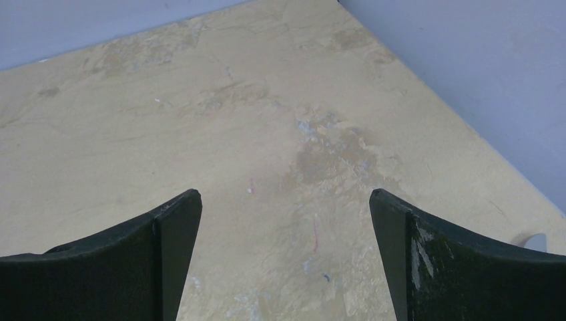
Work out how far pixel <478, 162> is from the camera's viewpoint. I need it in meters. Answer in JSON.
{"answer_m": 0.28}
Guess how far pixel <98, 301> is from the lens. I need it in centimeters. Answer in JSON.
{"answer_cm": 7}
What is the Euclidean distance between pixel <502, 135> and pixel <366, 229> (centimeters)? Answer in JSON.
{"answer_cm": 18}
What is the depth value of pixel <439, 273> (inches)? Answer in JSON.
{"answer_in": 3}
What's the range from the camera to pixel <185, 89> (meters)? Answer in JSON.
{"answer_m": 0.34}
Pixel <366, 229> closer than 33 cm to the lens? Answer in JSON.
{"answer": true}
